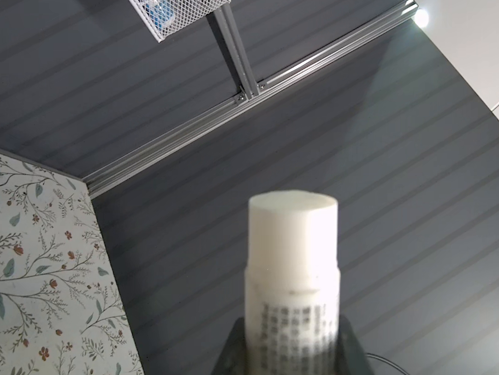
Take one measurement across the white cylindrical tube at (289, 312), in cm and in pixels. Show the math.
Physical span: about 2.3 cm
Edges: (245, 312), (338, 312)
Span in pixels = 338 - 245 = 93 px
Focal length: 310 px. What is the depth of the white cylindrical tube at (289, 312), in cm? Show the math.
Depth = focal length * physical span / span in pixels = 310 * 2.3 / 93 = 7.7 cm
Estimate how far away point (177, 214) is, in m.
0.746
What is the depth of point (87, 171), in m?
0.752
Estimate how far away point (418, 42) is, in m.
0.815
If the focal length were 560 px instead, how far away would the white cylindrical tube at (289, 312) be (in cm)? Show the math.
Depth = focal length * physical span / span in pixels = 560 * 2.3 / 93 = 13.8 cm
